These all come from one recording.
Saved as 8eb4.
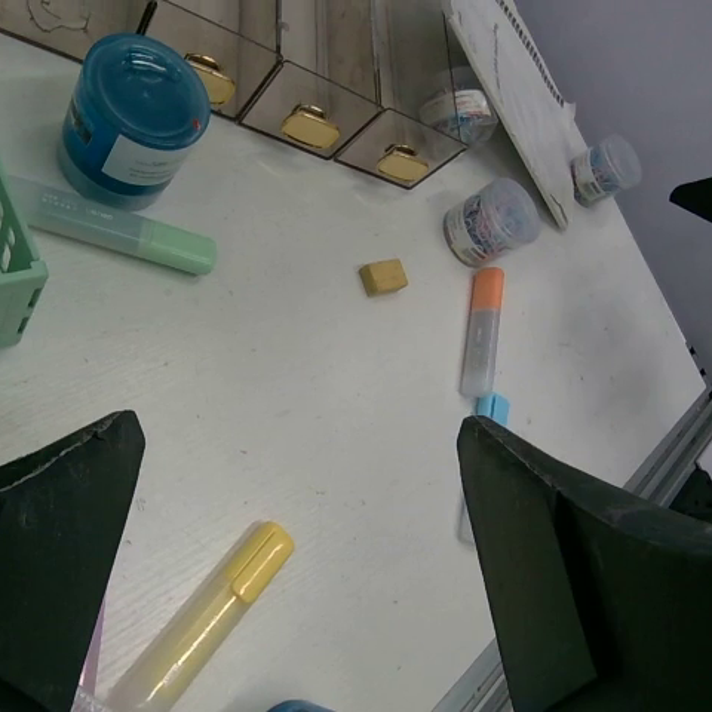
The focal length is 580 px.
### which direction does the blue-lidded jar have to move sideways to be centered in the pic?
Right

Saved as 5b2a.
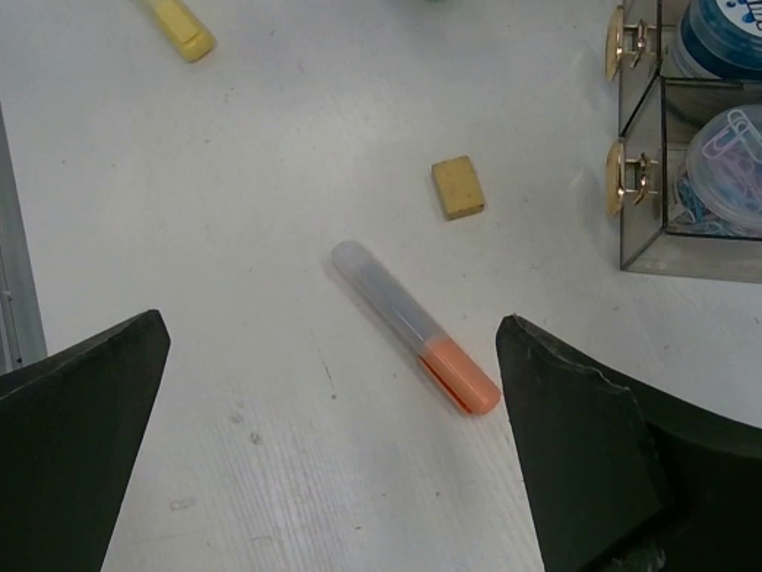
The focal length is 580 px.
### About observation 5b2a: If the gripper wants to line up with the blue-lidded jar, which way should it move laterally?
Right

